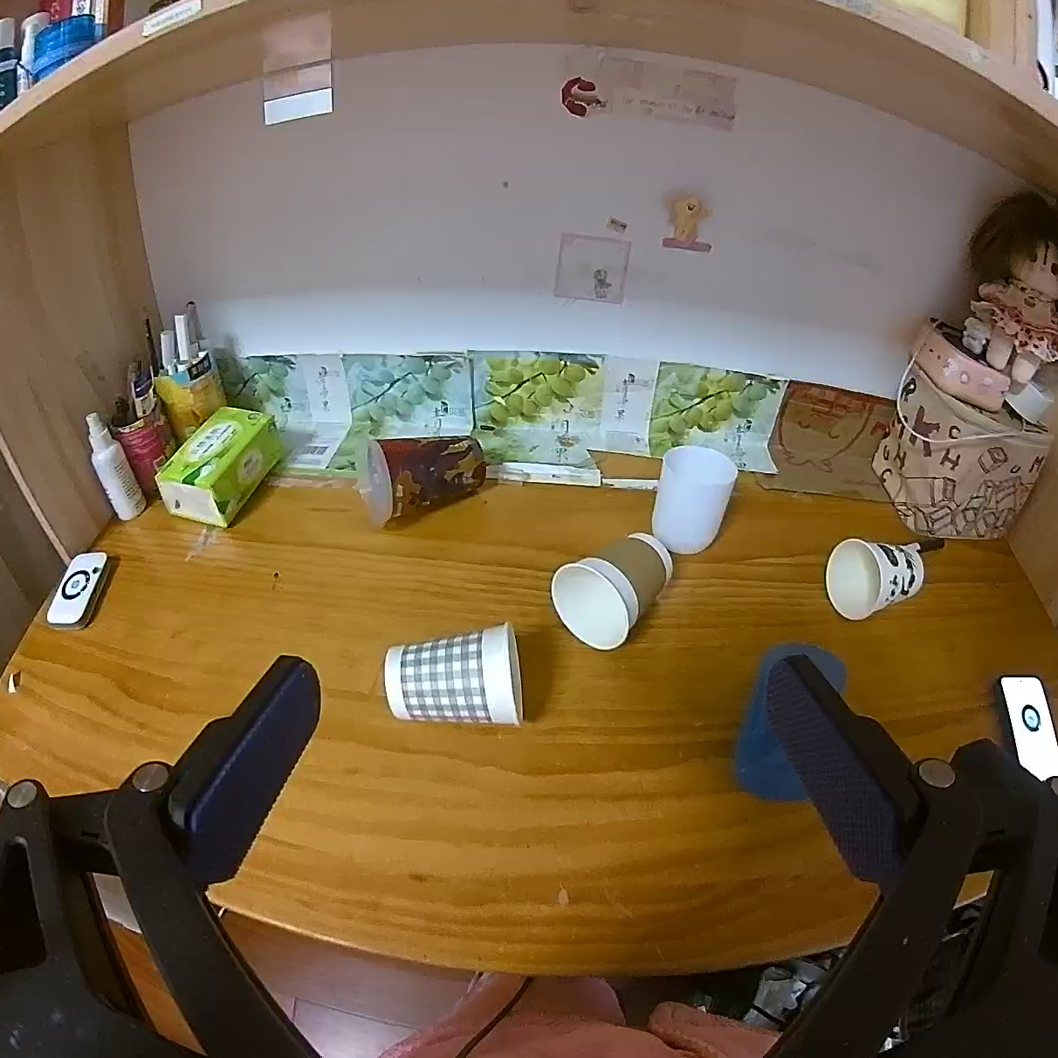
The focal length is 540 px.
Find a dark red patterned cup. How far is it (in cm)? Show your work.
Pixel: (424, 477)
Opposite edges: (421, 437), (423, 515)
Apparent span = sqrt((423 - 421)^2 + (515 - 437)^2) = 78 px
Physical span: about 7.3 cm
Depth = focal length * physical span / apparent span = 540 * 7.3 / 78 = 50.5 cm
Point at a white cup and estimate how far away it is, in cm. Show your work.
Pixel: (694, 498)
Opposite edges: (680, 554), (704, 447)
Apparent span = sqrt((704 - 680)^2 + (554 - 447)^2) = 110 px
Physical span: about 10.0 cm
Depth = focal length * physical span / apparent span = 540 * 10.0 / 110 = 49.1 cm
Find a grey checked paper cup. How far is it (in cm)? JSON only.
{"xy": [453, 673], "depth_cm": 32.5}
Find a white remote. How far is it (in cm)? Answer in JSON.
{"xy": [77, 588], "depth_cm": 39.4}
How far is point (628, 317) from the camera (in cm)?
54.0
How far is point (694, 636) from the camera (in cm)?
42.1
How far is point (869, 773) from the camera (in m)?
0.065
